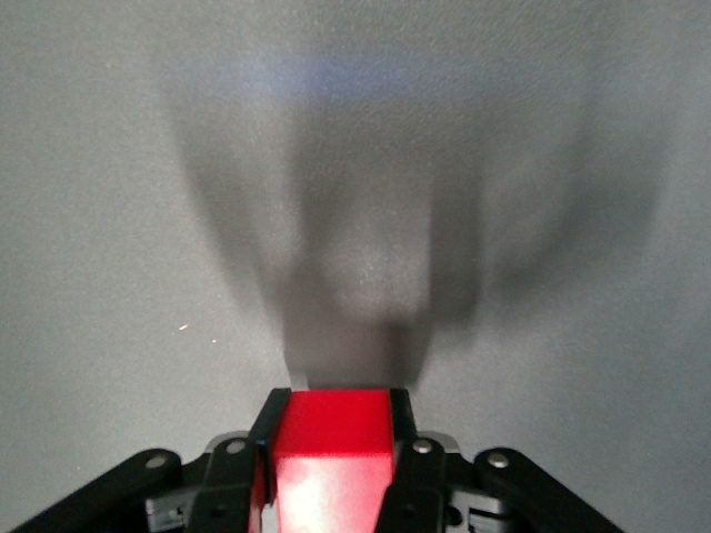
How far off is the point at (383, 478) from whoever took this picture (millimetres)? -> That's 124 mm.
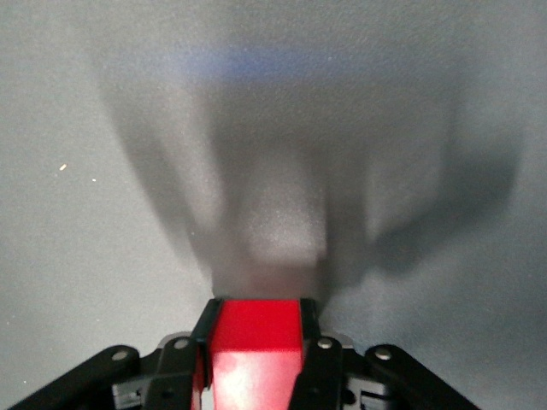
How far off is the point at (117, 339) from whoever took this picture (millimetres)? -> That's 179 mm.
